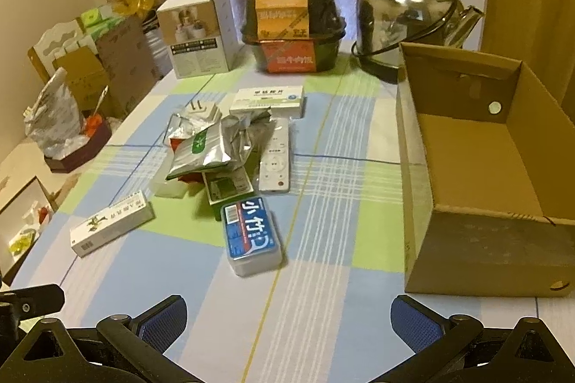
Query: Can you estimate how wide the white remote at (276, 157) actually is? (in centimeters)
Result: Roughly 4.1cm
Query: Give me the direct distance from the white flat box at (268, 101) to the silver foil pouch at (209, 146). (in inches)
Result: Roughly 8.2in
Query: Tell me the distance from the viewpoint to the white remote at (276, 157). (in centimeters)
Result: Roughly 44.3cm
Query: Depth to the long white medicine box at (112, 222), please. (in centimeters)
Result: Roughly 38.5cm
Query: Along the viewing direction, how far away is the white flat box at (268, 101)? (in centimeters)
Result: Roughly 52.1cm
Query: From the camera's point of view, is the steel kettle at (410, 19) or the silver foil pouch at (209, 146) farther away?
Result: The steel kettle
